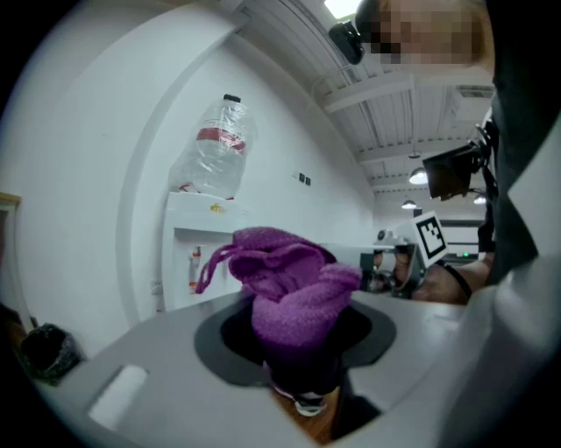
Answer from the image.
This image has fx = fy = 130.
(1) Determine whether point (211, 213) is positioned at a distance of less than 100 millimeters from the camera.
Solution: No
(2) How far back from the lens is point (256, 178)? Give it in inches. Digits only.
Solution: 39.5
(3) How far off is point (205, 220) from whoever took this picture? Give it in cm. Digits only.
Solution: 35.2
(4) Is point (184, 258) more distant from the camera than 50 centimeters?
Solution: No
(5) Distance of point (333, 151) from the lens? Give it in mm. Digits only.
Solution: 2110
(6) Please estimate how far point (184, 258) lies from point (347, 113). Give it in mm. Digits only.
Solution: 3145
